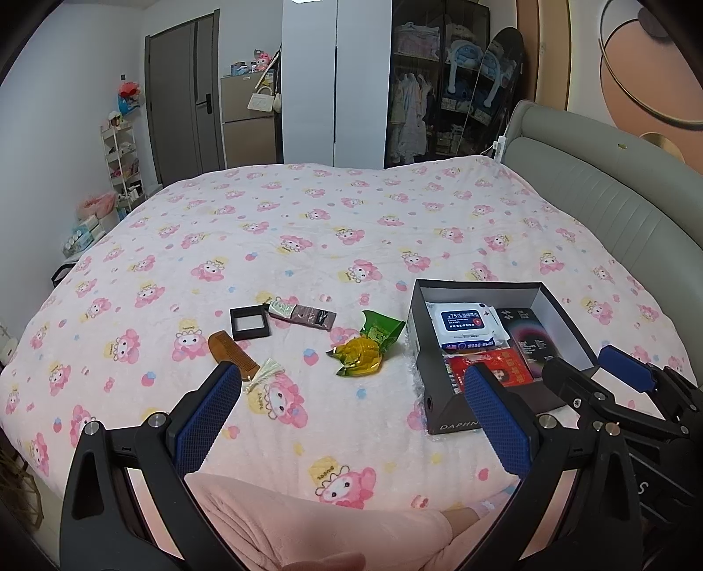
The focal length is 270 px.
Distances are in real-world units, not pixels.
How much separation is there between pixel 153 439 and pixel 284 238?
67.0cm

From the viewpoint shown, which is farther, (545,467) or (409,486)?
(409,486)

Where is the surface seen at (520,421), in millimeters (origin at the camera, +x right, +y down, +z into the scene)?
(52, 41, 63)

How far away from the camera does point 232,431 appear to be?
31.4cm

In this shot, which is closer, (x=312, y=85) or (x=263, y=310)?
(x=263, y=310)

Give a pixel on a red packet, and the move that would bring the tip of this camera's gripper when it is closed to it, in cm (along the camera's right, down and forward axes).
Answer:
(505, 371), offset (24.9, 10.0, 23.5)

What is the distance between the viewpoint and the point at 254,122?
5.398 feet

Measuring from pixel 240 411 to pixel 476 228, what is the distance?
2.625ft

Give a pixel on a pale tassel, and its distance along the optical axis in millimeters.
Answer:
(268, 370), 402 millimeters

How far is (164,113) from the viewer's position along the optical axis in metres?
1.741

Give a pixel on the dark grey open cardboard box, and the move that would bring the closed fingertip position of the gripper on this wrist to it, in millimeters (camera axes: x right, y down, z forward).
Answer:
(443, 408), offset (118, 116, 167)

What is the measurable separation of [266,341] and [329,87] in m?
1.802

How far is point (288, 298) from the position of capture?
538 mm

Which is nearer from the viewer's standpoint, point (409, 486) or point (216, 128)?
point (409, 486)

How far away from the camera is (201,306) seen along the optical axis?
48.7 centimetres

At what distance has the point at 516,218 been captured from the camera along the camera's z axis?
0.763m

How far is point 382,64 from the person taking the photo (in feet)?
4.543

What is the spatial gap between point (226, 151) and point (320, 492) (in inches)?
87.41

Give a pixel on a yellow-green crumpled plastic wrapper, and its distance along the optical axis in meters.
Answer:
[363,353], 0.408 meters

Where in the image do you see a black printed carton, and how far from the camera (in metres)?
(529, 337), 0.424 metres

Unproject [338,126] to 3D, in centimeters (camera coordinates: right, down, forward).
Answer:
(-8.0, -114.4, 168.4)

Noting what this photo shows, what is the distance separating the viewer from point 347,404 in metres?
0.368

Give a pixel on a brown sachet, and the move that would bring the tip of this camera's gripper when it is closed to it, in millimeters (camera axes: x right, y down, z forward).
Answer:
[303,313], offset (-85, 14, 362)
